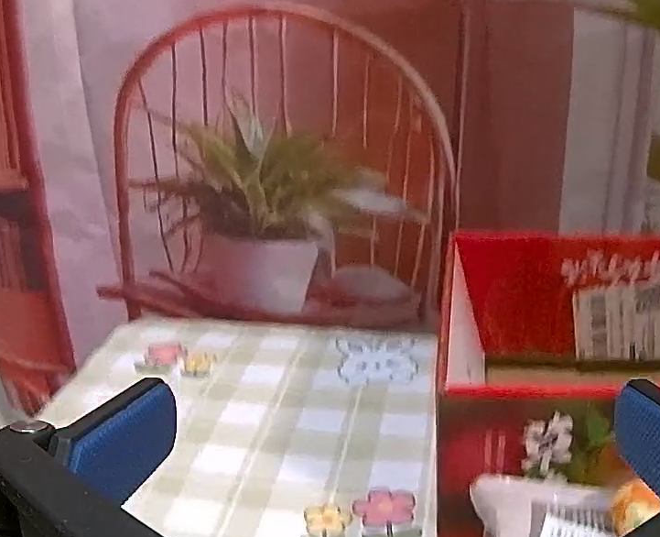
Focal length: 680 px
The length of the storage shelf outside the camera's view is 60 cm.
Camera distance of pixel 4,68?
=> The depth is 771 millimetres.
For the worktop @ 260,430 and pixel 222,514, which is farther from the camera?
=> The worktop @ 260,430, it's more distant.
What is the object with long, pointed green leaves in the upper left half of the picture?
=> It is a potted plant.
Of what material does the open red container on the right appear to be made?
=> Printed cardboard
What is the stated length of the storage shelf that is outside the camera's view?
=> The storage shelf is stated to be 60 cm long.
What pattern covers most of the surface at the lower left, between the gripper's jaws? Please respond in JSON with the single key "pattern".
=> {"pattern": "checked"}
